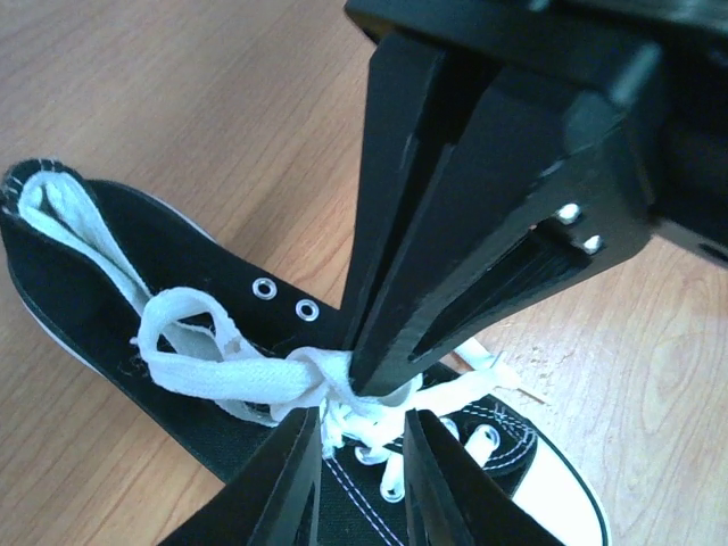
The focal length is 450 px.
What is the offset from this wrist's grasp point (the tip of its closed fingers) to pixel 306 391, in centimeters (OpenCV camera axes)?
(-1.4, -0.6, 1.2)

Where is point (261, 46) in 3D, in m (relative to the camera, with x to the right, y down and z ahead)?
(-0.051, -0.118, 0.228)

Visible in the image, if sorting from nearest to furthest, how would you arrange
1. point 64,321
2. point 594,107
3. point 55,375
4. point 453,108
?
point 594,107 → point 453,108 → point 64,321 → point 55,375

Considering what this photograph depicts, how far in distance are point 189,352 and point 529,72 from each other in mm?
124

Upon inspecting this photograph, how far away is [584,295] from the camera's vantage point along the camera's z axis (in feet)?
0.781

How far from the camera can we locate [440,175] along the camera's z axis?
8.1cm

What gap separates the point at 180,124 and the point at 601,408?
0.816 feet

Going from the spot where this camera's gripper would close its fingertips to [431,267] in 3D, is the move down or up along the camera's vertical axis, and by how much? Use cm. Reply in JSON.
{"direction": "up", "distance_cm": 3.6}

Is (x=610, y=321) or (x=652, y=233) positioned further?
(x=610, y=321)

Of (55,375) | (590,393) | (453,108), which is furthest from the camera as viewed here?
(590,393)

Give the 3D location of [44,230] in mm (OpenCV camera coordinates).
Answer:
(-89, -13, 125)

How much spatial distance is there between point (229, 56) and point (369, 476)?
20.5 centimetres

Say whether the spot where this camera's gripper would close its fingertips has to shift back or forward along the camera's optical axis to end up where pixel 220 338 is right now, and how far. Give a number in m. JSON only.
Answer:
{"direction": "forward", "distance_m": 0.031}

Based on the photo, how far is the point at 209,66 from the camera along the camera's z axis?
0.716 feet

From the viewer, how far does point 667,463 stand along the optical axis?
22.4 centimetres

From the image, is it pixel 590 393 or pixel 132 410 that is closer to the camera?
pixel 132 410

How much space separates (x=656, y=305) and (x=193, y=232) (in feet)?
0.807

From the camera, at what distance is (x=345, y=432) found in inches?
5.51

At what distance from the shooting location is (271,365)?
10.5 cm

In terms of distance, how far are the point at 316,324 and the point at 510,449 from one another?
0.085m

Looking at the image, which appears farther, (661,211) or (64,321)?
(64,321)

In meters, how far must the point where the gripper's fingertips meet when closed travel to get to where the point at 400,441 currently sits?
0.061

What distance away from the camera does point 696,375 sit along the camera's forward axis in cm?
24.3

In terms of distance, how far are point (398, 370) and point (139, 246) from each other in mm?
100

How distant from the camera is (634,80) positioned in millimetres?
62

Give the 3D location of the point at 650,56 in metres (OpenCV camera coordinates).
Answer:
(0.041, -0.031, 0.062)

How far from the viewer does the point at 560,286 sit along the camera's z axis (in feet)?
0.356
